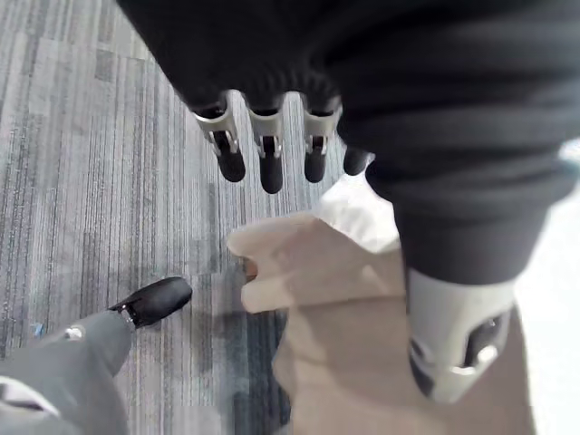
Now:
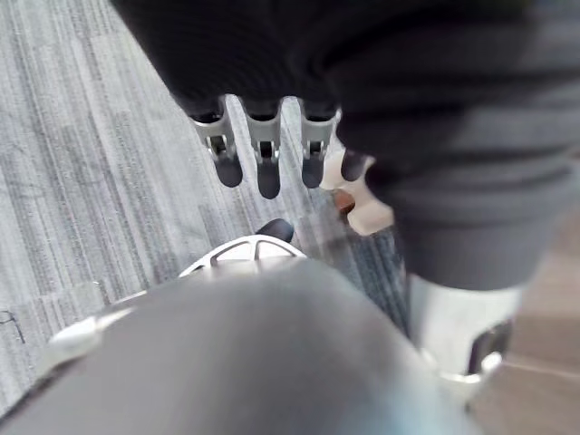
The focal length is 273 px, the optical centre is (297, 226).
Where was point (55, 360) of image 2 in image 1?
out of view
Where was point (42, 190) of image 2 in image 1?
out of view
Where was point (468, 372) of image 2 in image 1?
on the gripper
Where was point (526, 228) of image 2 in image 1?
on the gripper
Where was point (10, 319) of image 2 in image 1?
out of view
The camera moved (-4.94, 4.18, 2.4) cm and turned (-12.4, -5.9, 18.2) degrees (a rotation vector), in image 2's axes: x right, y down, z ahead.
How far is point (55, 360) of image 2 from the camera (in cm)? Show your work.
Match in image 1: out of view, so can't triangulate
Depth ≈ 8.6 cm
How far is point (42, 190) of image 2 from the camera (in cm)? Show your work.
Match in image 1: out of view, so can't triangulate
Depth ≈ 50.6 cm
